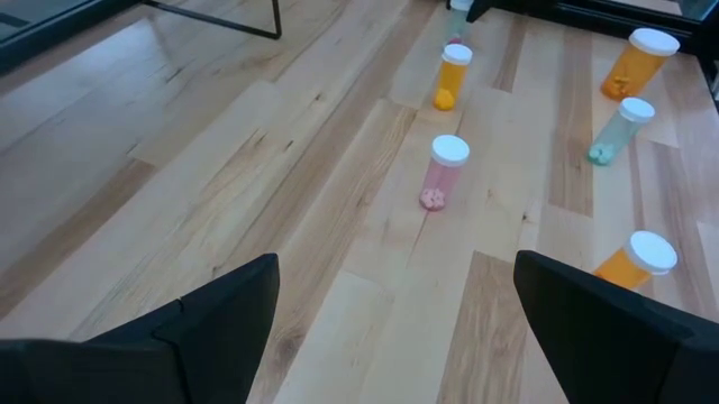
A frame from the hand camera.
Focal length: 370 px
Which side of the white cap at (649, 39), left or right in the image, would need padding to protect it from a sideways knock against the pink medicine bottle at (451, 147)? Left.
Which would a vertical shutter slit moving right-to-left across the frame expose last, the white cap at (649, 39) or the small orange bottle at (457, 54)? The small orange bottle.
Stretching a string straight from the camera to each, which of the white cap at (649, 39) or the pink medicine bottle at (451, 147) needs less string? The pink medicine bottle.
